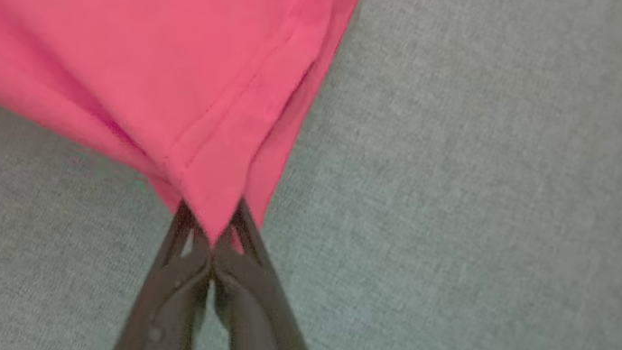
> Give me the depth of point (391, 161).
18.5 cm
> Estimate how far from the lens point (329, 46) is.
18.0 cm
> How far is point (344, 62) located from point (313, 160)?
4.4 cm
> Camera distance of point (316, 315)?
16.7 cm
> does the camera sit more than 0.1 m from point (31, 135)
yep
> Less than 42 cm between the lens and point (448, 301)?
yep
